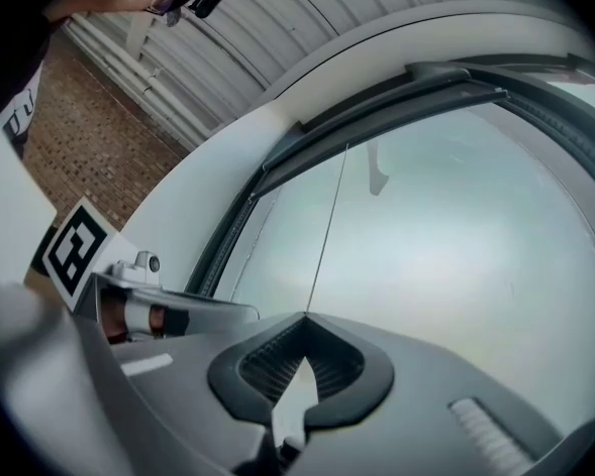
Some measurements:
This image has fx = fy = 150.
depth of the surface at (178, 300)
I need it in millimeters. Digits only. 85
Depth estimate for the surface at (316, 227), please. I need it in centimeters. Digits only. 32.8
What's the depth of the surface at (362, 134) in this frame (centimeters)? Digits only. 40.7
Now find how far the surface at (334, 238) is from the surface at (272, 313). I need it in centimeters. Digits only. 18.5
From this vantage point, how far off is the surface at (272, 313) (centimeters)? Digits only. 27.2
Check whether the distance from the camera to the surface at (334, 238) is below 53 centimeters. yes
